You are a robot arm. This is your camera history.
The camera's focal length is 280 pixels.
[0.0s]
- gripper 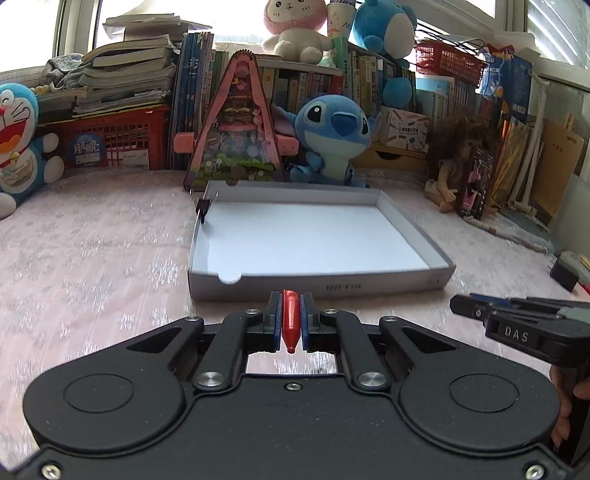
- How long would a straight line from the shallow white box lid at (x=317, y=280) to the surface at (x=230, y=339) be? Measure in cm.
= 17.9
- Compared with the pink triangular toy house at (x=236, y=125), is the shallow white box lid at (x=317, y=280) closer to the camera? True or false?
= True.
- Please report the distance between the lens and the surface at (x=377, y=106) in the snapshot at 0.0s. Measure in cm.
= 60.8
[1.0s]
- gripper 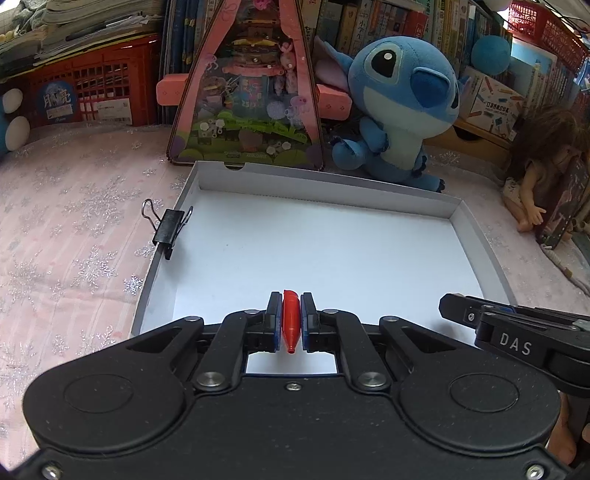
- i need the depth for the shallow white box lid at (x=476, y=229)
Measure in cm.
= 25.6
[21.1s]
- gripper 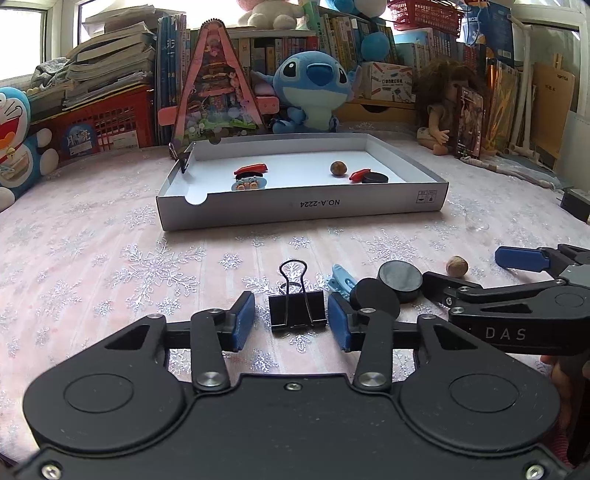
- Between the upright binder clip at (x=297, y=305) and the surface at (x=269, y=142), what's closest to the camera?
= upright binder clip at (x=297, y=305)
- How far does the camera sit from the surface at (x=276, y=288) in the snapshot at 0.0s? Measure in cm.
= 25.0
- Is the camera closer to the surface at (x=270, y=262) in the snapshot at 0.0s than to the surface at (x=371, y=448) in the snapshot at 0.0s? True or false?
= False.
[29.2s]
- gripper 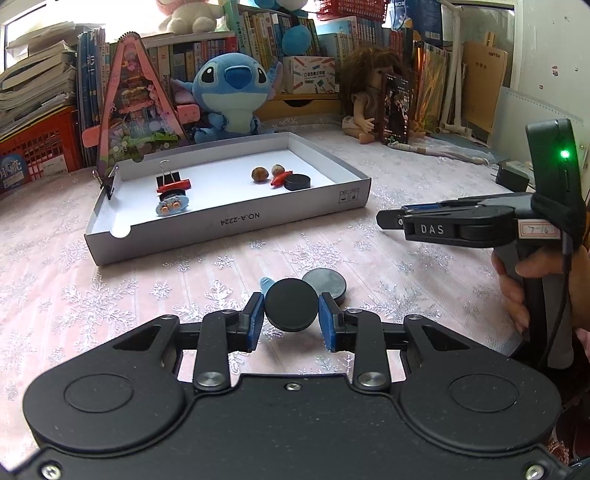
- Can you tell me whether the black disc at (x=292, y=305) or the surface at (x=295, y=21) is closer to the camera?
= black disc at (x=292, y=305)
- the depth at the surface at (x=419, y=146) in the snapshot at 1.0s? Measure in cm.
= 30.0
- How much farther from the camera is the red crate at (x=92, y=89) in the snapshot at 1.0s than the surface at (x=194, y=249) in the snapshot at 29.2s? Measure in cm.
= 4.1
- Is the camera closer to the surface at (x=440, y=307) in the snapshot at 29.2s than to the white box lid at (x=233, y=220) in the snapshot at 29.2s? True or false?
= True.
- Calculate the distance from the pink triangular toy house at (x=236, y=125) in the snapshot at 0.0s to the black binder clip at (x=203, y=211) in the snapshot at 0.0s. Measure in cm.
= 18.8
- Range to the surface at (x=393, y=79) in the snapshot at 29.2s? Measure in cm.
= 51.4
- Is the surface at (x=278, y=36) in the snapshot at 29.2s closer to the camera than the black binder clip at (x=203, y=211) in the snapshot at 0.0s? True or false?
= False.
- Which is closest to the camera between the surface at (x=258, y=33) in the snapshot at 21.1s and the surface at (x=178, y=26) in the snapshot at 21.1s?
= surface at (x=178, y=26) in the snapshot at 21.1s
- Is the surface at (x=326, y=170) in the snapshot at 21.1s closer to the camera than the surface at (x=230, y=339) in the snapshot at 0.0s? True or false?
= False.
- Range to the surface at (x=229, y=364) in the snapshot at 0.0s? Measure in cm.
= 6.5
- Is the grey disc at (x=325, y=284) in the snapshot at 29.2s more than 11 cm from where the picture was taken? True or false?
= True.
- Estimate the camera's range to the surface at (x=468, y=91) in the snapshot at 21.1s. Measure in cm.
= 45.6
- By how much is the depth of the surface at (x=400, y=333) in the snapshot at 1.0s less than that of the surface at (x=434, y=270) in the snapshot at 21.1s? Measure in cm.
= 11.6
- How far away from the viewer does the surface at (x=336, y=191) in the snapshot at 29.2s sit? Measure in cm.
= 28.3
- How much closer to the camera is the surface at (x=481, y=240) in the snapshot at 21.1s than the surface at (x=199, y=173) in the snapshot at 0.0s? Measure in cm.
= 21.2
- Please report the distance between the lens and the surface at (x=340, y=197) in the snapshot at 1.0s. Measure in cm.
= 27.7
